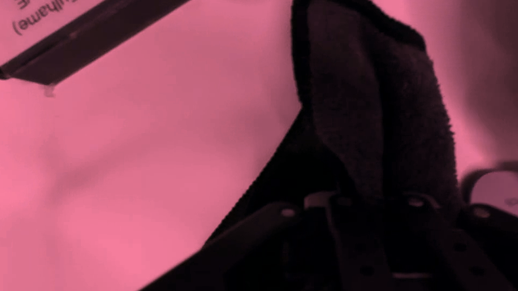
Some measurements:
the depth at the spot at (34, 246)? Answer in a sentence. The range from the camera to the spot at (34, 246) is 19.7 cm.
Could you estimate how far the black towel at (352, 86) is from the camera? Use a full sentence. The camera's distance to the black towel at (352, 86) comes out to 13.5 cm.
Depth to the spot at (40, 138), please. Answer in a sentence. The distance from the camera to the spot at (40, 138) is 19.6 cm.
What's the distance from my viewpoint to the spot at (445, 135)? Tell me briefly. The spot at (445, 135) sits 13.7 cm from the camera.
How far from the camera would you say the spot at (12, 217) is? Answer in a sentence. The spot at (12, 217) lies at roughly 19.8 cm from the camera.
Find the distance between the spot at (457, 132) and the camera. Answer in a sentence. Relative to the camera, the spot at (457, 132) sits at a depth of 17.5 cm.
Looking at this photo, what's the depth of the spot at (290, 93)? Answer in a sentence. The camera is separated from the spot at (290, 93) by 18.3 cm.
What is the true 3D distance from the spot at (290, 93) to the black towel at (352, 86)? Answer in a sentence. Going straight from the spot at (290, 93) to the black towel at (352, 86) covers 5.2 cm.
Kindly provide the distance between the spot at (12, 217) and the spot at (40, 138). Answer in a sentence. A string stretched from the spot at (12, 217) to the spot at (40, 138) would measure 4.0 cm.
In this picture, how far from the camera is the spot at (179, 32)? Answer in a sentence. From the viewpoint of this photo, the spot at (179, 32) is 18.9 cm away.
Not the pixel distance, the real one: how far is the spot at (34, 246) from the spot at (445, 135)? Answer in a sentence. The actual distance between the spot at (34, 246) and the spot at (445, 135) is close to 19.1 cm.
